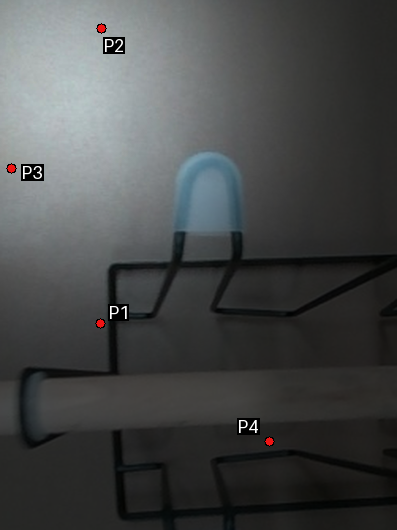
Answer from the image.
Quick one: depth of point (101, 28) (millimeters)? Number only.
349

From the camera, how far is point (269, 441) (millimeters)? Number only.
312

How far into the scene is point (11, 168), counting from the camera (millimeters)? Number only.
336

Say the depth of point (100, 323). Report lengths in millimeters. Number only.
322

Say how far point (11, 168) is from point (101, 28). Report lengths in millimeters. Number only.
89

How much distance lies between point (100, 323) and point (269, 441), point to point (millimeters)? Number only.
108

